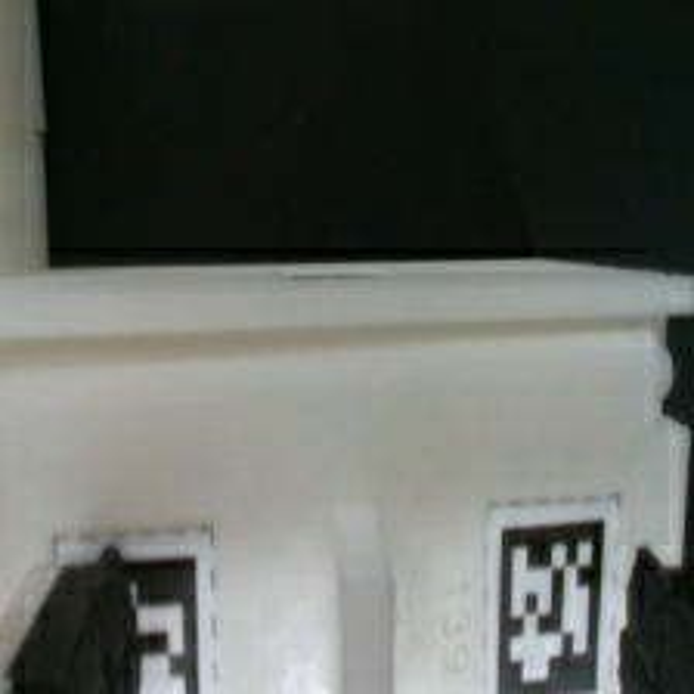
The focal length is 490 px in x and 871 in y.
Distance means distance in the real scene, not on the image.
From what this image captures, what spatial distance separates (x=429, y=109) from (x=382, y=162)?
1.6 cm

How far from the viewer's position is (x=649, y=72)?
0.147m

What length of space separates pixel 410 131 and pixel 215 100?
5.4 centimetres

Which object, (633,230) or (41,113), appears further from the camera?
(633,230)

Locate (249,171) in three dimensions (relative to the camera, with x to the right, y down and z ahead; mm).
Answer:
(-28, -26, 135)

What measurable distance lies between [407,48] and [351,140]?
2.1cm

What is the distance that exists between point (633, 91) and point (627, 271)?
3.0 cm

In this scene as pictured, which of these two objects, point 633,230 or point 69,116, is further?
point 633,230

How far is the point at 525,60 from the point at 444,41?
0.079 ft

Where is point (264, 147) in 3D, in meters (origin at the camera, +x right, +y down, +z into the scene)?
(-0.024, -0.030, 0.135)

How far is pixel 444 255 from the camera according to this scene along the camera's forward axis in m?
0.143

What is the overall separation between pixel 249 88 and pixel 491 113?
0.069 meters

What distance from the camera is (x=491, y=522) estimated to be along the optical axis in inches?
3.67

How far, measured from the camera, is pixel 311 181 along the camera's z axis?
5.38 inches

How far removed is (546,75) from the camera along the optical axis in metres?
0.143

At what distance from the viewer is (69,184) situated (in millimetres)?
129

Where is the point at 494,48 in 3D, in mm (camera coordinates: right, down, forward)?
(41, -47, 140)

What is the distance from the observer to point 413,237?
0.141m

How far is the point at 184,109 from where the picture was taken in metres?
0.132

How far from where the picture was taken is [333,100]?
136 mm
